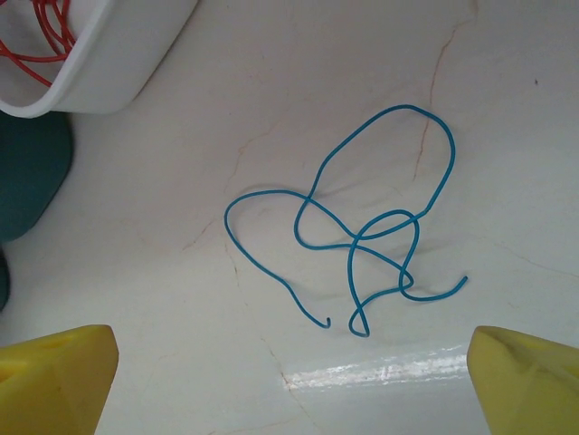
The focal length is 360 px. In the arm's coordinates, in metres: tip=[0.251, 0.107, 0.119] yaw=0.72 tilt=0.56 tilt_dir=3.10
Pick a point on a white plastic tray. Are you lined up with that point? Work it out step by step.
White plastic tray: at (125, 36)
Going straight down, the gripper lands at: (374, 263)
Offset right in the picture ≈ -0.126 m
Offset up in the picture ≈ 0.121 m
Picture right, in the arm's axes = (cos(yaw), sin(yaw)) = (cos(0.72), sin(0.72)) = (0.752, 0.659)
Picture up, in the arm's axes = (-sin(yaw), cos(yaw)) = (-0.659, 0.752)
Move = offset right × picture right + offset up × picture up = -0.126 × (0.752, 0.659) + 0.121 × (-0.659, 0.752) = (-0.174, 0.008) m
Target = tip + move = (0.251, 0.107) + (-0.174, 0.008) = (0.077, 0.115) m
Distance to move = √((-0.174)² + 0.008²) = 0.174 m
Lined up (within 0.02 m)? 0.174 ≥ 0.02, so no
